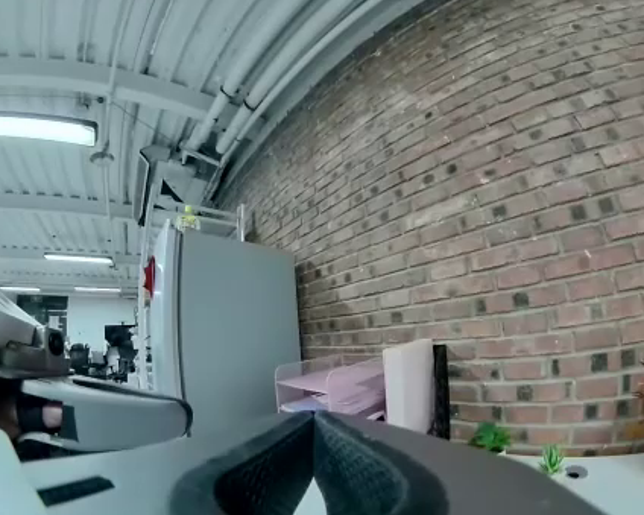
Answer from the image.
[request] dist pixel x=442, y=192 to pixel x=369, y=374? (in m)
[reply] 0.582
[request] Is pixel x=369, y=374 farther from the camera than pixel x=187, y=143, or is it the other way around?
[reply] pixel x=187, y=143
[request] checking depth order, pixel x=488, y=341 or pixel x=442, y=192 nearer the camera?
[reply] pixel x=488, y=341
